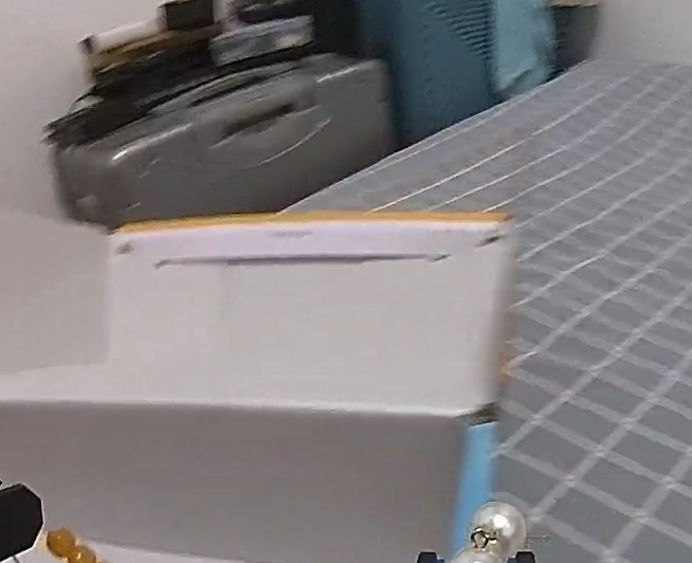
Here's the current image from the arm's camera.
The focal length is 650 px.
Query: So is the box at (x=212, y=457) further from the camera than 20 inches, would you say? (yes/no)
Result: no
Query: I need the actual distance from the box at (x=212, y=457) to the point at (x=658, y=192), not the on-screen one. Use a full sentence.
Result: The distance of the box at (x=212, y=457) from the point at (x=658, y=192) is about 25.6 inches.
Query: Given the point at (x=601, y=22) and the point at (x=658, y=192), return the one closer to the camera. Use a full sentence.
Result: When the point at (x=601, y=22) and the point at (x=658, y=192) are compared by distance to the camera, the closer is the point at (x=658, y=192).
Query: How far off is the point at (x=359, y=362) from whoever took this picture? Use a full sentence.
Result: Measured from the camera, the point at (x=359, y=362) is 19.6 inches away.
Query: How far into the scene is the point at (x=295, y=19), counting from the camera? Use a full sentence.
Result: Judging by eye, the point at (x=295, y=19) is 35.1 inches from the camera.
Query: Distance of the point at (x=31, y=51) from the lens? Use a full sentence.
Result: The point at (x=31, y=51) is at a depth of 32.4 inches.
